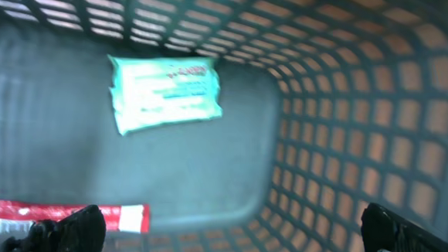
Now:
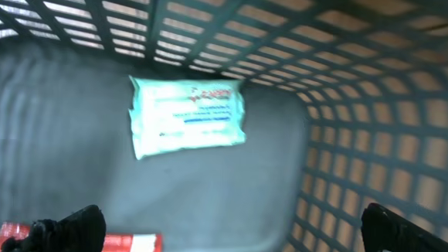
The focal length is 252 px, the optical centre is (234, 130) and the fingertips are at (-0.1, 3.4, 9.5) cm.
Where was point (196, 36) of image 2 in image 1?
[169, 14]
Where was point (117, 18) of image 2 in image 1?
out of view
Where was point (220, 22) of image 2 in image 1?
out of view
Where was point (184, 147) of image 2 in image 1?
[164, 122]
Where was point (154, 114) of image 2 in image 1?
[135, 91]
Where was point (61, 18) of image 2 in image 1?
out of view
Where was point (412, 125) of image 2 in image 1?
[364, 91]
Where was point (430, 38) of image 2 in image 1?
[365, 9]
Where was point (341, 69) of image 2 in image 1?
[302, 43]
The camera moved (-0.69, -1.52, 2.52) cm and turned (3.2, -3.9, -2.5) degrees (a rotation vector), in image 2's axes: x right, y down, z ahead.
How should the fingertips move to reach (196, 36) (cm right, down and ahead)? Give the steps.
Same point in image 1: (169, 14)
Lens distortion: small
Corrected for the turn = (169, 14) rotated by (-3.2, 3.9, 2.5) degrees = (193, 30)
Shift in y = 30 - 36 = -6 px, too small to triangulate
Estimated depth: about 18.6 cm
Right of the camera = (x - centre x) * depth / focal length = (196 - 234) * 18.6 / 252 = -2.8 cm
Down from the camera = (y - centre y) * depth / focal length = (36 - 130) * 18.6 / 252 = -6.9 cm
Offset = (right, down, depth) - fingertips = (-2.8, -6.9, 18.6) - (-0.1, 3.4, 9.5) = (-2.7, -10.3, 9.1) cm
If I closed now, would that point be between the fingertips? no
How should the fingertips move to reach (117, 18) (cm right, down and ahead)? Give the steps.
Same point in image 1: out of view, so can't triangulate
Estimated depth: about 17.2 cm
Right of the camera = (x - centre x) * depth / focal length = (117 - 234) * 17.2 / 252 = -8.0 cm
Down from the camera = (y - centre y) * depth / focal length = (18 - 130) * 17.2 / 252 = -7.6 cm
Offset = (right, down, depth) - fingertips = (-8.0, -7.6, 17.2) - (-0.1, 3.4, 9.5) = (-7.9, -11.0, 7.7) cm
If I closed now, would that point be between the fingertips? no
